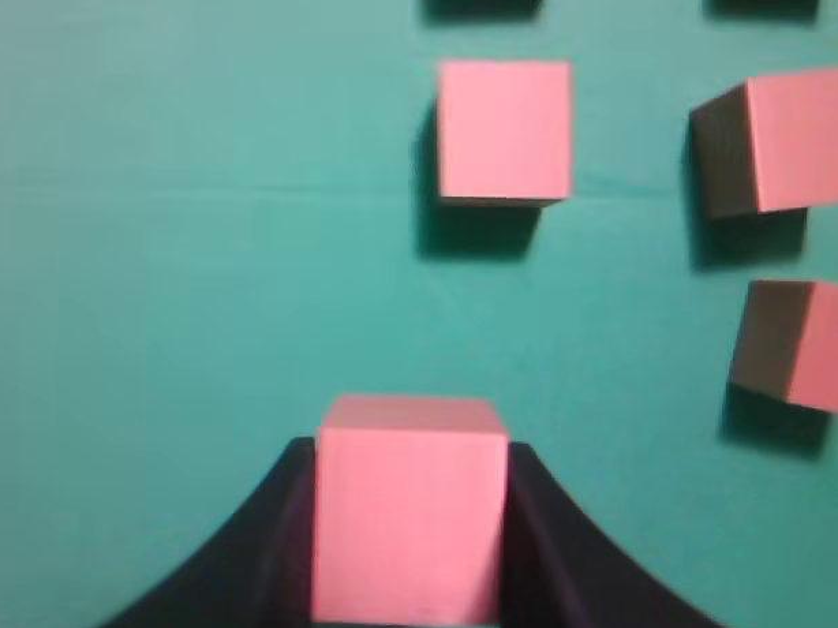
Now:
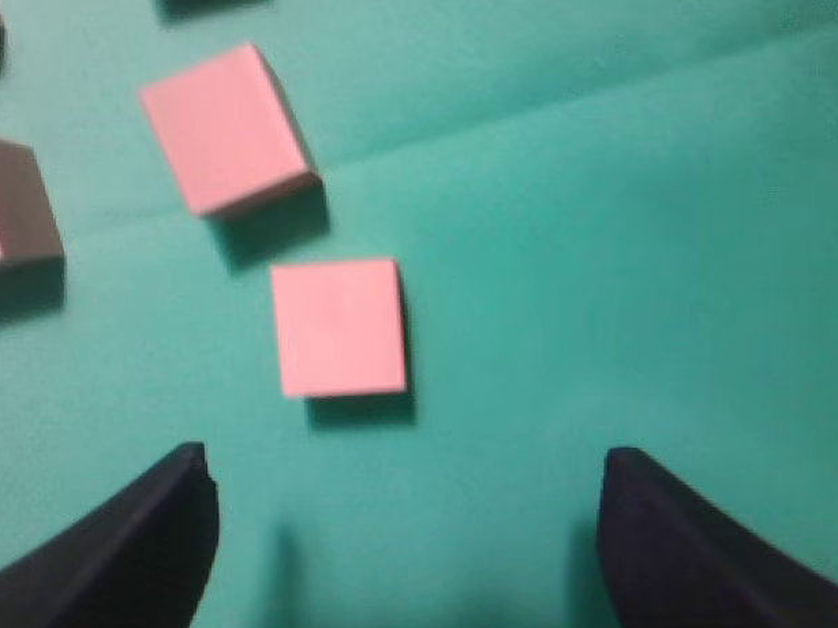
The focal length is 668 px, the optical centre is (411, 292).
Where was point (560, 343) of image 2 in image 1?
out of view
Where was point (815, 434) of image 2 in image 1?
out of view
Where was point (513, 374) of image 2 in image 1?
out of view
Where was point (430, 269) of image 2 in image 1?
out of view
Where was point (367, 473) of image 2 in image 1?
[762, 504]
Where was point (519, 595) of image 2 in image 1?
out of view
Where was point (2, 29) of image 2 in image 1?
out of view
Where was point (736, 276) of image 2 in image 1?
out of view
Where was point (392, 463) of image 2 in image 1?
[790, 501]
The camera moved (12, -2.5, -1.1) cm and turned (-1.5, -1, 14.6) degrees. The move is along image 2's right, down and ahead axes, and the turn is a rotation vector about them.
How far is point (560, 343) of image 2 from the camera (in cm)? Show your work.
Same point in image 1: out of view, so can't triangulate
Depth by eye ≈ 19.0 cm
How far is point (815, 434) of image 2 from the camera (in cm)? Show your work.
Same point in image 1: out of view, so can't triangulate
Depth by eye ≈ 19.6 cm
